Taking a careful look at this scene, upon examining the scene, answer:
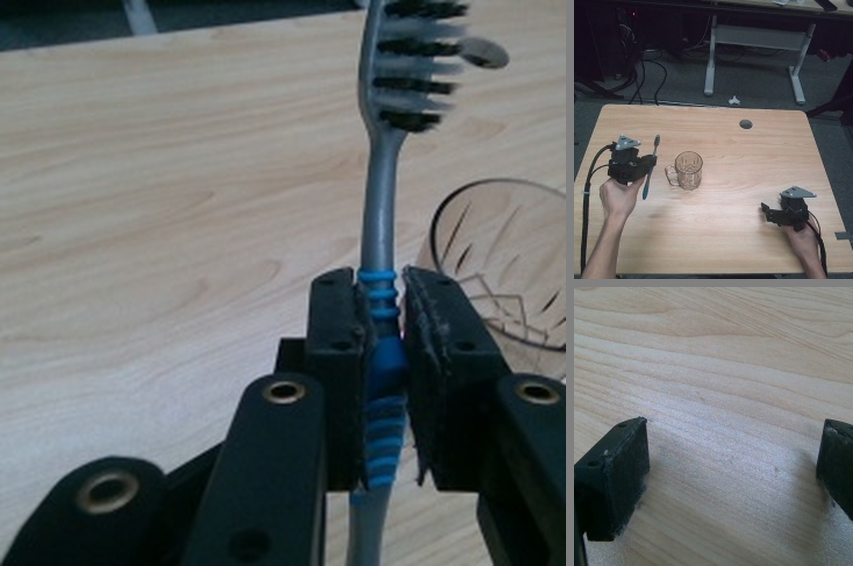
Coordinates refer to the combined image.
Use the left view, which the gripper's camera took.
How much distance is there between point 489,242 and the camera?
0.726 ft

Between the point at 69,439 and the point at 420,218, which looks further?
the point at 420,218

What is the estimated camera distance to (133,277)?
280 millimetres

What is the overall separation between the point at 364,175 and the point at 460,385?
28.0 centimetres

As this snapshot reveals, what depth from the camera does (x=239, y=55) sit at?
1.318 ft

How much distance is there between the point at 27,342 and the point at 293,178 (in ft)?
0.582

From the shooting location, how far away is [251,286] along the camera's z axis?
0.282 meters

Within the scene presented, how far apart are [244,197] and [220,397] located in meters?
0.130

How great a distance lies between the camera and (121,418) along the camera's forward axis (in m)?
0.238

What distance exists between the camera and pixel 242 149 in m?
0.342

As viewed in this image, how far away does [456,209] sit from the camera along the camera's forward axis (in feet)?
0.643

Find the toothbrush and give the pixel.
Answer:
(373, 225)

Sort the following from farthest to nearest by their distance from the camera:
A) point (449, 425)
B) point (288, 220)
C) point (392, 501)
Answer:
1. point (288, 220)
2. point (392, 501)
3. point (449, 425)

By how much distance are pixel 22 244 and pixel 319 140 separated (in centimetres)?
19.4

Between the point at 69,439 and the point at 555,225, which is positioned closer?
the point at 555,225

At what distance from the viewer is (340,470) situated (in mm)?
80

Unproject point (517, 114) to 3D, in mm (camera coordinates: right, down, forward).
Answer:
(186, -134, 389)

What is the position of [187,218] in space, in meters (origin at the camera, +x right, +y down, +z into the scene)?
(-0.055, -0.038, 0.306)
